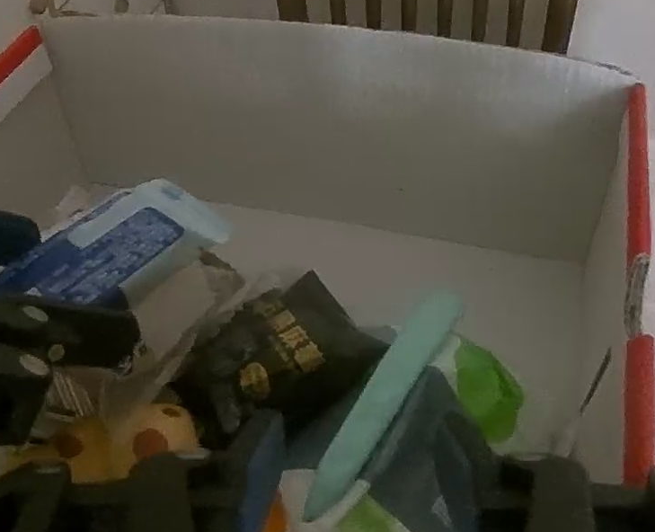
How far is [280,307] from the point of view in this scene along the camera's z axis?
23.3 centimetres

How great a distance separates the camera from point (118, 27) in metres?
0.283

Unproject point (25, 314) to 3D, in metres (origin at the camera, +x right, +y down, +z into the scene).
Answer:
(-0.071, 0.011, 0.145)

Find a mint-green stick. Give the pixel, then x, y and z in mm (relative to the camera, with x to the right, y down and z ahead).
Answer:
(385,403), at (17, 41, 198)

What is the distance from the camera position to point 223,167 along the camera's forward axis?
0.329 m

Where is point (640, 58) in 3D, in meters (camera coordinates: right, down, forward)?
(0.509, -0.342, 0.974)

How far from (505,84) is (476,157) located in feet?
0.130

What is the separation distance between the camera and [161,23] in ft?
0.904

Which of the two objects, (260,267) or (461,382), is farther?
(260,267)

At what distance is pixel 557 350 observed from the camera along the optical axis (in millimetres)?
277

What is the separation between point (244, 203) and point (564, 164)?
0.162m

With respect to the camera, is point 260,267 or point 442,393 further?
point 260,267

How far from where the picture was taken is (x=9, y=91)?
0.281 metres

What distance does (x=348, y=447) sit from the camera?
7.40 inches

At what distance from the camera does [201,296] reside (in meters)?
0.236

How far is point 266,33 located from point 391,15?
769 mm

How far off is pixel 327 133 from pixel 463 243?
85 mm

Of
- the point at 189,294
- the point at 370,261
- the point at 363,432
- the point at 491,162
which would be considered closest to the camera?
the point at 363,432
